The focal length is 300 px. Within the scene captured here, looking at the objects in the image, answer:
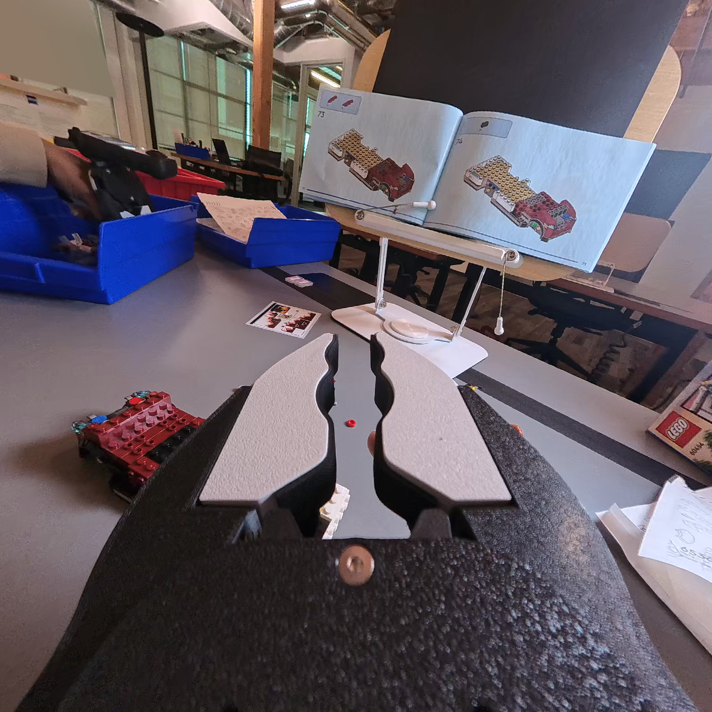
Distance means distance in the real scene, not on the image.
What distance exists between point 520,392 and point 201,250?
0.676 meters

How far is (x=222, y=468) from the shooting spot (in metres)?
0.070

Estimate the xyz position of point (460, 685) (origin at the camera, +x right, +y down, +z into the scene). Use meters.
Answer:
(0.013, 0.042, 0.038)

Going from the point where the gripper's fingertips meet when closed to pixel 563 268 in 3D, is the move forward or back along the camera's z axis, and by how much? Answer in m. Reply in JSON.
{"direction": "forward", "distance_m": 0.181}

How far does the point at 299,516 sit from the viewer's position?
72 mm

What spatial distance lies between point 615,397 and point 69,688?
577 millimetres

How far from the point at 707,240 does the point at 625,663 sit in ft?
15.997

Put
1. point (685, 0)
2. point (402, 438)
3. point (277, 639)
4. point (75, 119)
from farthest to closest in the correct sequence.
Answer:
1. point (75, 119)
2. point (685, 0)
3. point (402, 438)
4. point (277, 639)

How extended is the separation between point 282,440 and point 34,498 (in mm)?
206

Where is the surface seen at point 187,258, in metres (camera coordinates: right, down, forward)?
(-0.325, -0.187, 0.574)

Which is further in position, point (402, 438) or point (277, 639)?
point (402, 438)

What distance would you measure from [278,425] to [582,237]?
1.213 ft

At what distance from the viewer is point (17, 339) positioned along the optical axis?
0.292 metres

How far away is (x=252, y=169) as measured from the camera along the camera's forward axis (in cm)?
315.8

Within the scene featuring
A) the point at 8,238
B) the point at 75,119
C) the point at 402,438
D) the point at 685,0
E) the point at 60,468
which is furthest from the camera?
the point at 75,119

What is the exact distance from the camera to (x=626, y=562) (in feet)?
0.699

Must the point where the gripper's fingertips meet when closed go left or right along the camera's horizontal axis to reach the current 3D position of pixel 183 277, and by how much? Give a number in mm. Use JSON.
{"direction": "left", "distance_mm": 294}

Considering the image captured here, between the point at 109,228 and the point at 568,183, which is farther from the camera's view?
the point at 109,228

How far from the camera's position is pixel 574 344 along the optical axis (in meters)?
2.898

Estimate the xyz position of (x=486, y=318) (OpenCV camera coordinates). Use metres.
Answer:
(1.342, -0.387, 3.075)

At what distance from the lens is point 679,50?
329.3 cm

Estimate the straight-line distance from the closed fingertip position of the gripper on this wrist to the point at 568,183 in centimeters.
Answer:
32.1

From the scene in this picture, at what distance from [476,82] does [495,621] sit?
0.464m

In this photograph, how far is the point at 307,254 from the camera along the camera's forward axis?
0.726 metres

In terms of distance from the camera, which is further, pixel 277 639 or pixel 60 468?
pixel 60 468

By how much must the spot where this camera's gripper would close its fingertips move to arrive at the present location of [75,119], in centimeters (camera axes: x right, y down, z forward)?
(-96.9, -80.8, 88.9)

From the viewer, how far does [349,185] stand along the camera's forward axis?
38.8 cm
